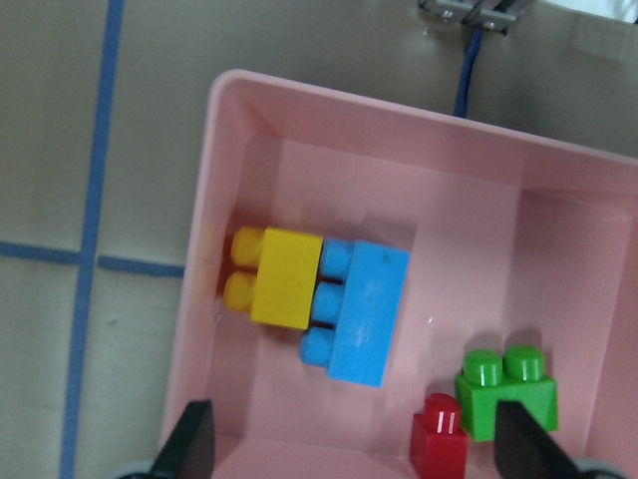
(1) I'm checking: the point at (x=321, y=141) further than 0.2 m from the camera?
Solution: Yes.
